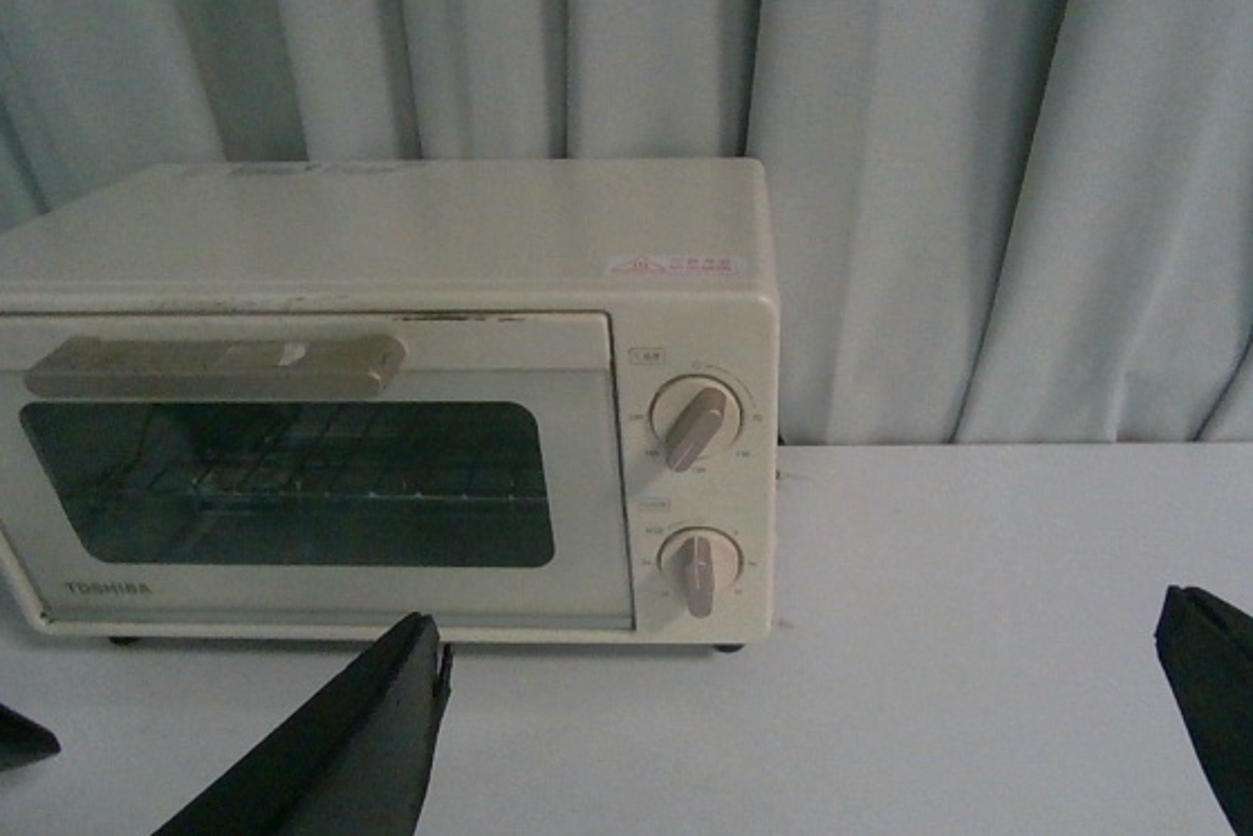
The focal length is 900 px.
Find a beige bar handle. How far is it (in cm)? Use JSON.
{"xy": [319, 370], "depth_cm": 31.9}
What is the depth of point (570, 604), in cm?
41.4
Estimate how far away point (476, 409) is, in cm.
36.5
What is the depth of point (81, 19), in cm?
46.0
